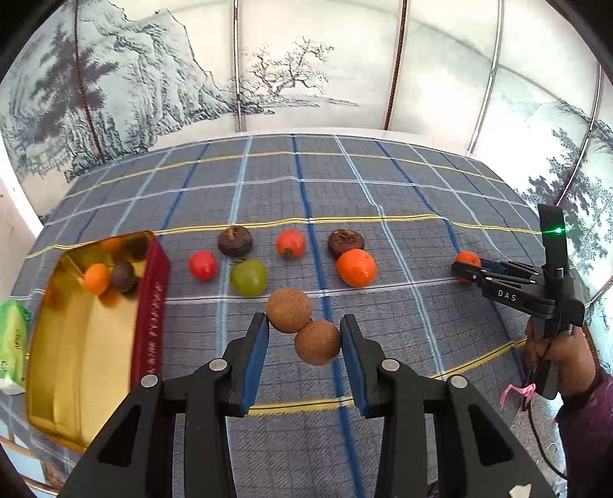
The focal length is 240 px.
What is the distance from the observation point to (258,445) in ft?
0.466

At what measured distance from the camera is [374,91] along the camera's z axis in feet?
1.977

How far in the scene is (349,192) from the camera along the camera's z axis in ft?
1.180

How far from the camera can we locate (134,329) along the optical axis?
148 millimetres

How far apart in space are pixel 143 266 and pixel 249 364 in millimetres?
252

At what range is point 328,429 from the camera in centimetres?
15.3

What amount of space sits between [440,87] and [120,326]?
1069 mm

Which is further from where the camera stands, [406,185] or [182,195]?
[406,185]

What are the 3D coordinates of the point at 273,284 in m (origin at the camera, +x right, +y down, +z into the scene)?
(-0.033, 0.025, 0.244)

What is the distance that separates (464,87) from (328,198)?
34.35 inches

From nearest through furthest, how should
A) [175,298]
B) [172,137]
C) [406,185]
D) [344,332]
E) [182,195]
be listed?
[344,332] < [175,298] < [182,195] < [406,185] < [172,137]

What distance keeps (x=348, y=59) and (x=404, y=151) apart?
0.354 m

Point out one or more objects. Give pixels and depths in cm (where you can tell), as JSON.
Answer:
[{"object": "checked cloth", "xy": [383, 184], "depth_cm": 38.7}, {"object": "gold tin", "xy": [77, 364]}]

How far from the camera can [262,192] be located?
0.352m

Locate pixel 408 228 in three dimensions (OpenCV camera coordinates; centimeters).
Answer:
(14.7, -4.5, 31.2)

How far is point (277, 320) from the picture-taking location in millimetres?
113

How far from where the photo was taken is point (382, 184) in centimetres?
38.6

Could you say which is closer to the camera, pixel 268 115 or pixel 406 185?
pixel 406 185
